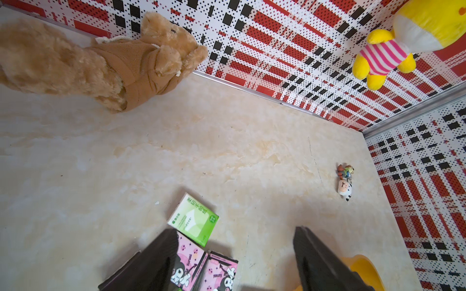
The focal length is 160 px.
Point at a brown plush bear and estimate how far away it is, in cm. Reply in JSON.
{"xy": [122, 71], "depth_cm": 24.9}
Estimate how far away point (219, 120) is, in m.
0.42
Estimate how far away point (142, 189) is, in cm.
28.7
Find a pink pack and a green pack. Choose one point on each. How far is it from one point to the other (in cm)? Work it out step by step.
Pink pack: pixel (220, 267), depth ≈ 26.9 cm
Green pack: pixel (193, 219), depth ≈ 27.9 cm
Offset across the image ≈ 8.4 cm
Depth offset = 27.9 − 26.9 = 1.0 cm
Distance = √(offset across the image² + depth offset²) = √(8.4² + 1.0²) = 8.5 cm
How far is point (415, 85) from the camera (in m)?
0.56
